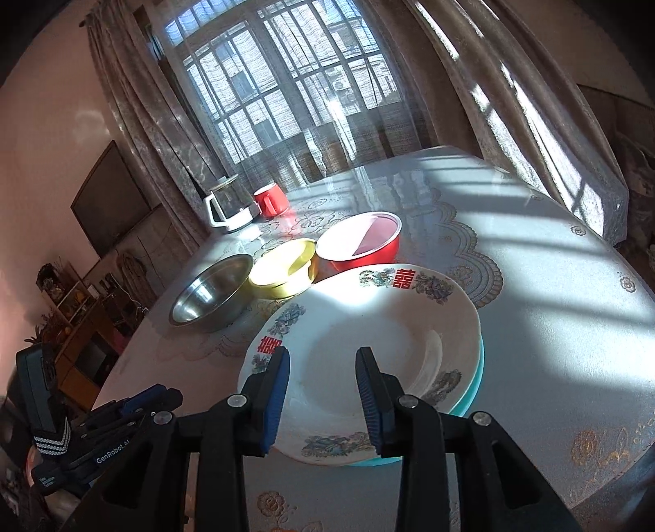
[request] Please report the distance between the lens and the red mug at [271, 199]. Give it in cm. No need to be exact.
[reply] It's 71 centimetres away.
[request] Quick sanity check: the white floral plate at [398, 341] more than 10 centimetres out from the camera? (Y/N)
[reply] Y.
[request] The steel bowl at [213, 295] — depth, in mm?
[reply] 452 millimetres or so.
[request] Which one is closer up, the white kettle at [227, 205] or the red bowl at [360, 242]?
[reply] The red bowl, it seems.
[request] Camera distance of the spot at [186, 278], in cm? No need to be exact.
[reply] 67 centimetres.
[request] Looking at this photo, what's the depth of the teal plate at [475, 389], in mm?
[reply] Approximately 153 millimetres.
